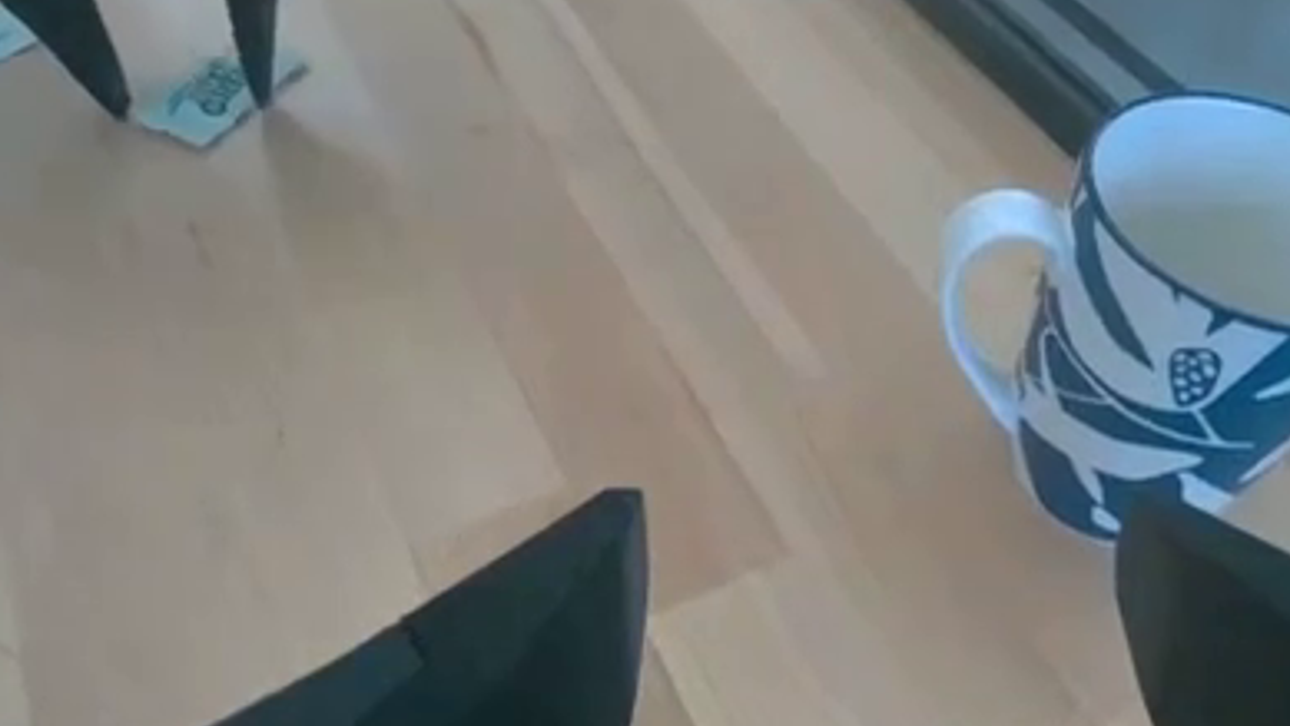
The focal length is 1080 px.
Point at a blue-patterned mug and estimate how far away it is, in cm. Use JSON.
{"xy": [1212, 306], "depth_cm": 23.4}
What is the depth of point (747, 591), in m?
0.297
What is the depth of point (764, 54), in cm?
46.7
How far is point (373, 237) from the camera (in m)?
0.369
